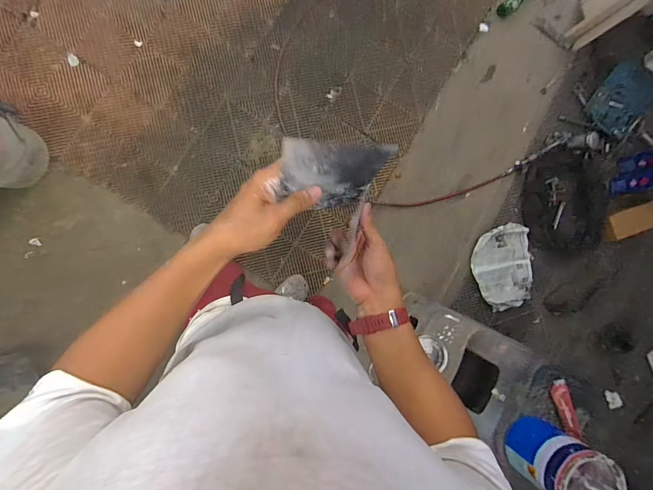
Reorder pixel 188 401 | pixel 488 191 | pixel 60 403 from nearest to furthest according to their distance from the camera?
pixel 188 401 < pixel 60 403 < pixel 488 191

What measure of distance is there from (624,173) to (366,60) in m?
1.384

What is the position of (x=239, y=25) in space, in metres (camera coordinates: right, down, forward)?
(-0.381, -0.954, 1.478)

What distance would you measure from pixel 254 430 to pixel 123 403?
18.2 centimetres

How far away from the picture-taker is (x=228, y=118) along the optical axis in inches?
57.39

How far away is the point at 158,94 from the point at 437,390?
154.7 cm

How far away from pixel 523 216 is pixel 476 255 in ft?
0.939

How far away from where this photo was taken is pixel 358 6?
1.553 m

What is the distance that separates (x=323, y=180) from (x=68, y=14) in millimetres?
1682

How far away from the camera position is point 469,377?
1.298 m

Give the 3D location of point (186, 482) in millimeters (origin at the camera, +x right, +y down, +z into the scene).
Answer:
(-85, 145, 205)

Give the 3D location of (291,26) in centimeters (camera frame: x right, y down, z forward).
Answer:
(-15.5, -96.9, 151.3)

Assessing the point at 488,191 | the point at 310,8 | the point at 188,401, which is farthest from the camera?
the point at 488,191

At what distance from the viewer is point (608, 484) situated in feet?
2.720

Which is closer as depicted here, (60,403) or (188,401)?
(188,401)

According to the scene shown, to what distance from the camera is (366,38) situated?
1.581m

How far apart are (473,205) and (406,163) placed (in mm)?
380

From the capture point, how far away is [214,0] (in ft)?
4.768

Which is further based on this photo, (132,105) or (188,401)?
(132,105)

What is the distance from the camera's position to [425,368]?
1.502 ft

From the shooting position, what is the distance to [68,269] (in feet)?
4.552

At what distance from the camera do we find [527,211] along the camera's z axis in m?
1.646
